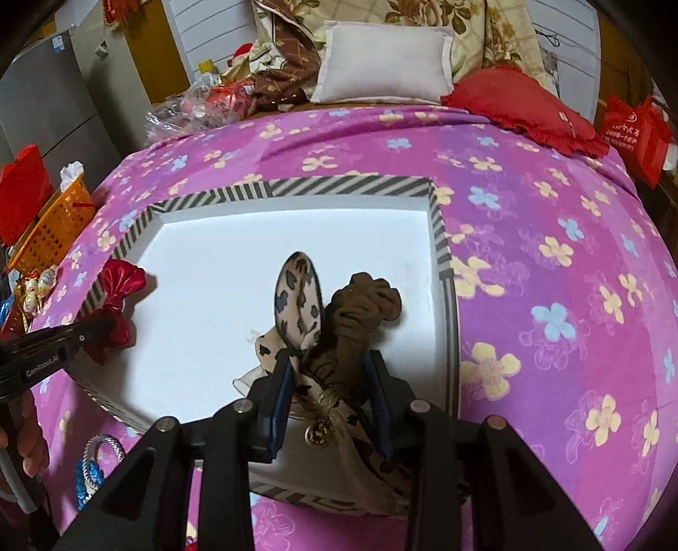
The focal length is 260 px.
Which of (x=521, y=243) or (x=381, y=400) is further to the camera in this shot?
(x=521, y=243)

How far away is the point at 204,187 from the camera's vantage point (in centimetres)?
31.0

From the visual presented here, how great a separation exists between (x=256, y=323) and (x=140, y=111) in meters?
1.686

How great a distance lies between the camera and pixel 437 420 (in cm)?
6.6

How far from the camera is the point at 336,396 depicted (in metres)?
0.110

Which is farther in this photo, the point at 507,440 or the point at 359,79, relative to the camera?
the point at 359,79

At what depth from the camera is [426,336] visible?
15.0 centimetres

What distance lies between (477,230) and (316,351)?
17.5 cm

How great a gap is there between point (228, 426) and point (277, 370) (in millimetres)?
34

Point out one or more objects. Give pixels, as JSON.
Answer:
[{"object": "pink flowered bedspread", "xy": [550, 262]}]

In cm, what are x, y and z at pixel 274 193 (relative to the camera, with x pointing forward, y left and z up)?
(23.1, 5.0, 9.2)

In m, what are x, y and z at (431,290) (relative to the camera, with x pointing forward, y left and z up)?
(0.168, -0.071, -0.001)

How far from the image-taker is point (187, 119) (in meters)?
0.699

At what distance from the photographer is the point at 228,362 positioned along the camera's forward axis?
0.534 ft

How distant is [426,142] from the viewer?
30.7cm

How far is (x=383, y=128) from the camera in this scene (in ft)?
1.108

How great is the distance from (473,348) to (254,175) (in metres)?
0.321

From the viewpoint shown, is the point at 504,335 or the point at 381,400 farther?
the point at 504,335
